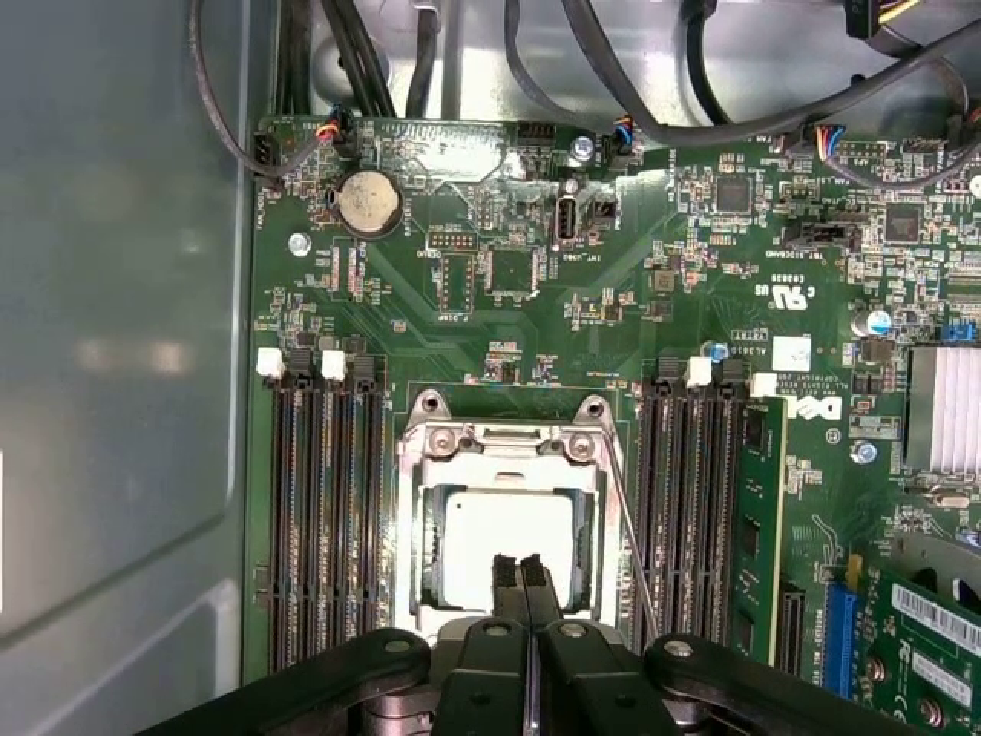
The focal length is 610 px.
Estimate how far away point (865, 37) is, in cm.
17.7
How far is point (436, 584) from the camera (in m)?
0.208
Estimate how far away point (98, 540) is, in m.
0.135
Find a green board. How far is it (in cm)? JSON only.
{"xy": [468, 302], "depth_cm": 20.9}
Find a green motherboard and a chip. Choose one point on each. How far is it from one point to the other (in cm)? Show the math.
Green motherboard: at (710, 315), depth ~ 20.9 cm
Chip: at (900, 215), depth ~ 20.7 cm
Gap across the image ~ 7.4 cm
Depth gap = 20.9 - 20.7 = 0.2 cm
Distance = sqrt(gap across the image**2 + depth gap**2) = sqrt(7.4**2 + 0.2**2) = 7.4 cm
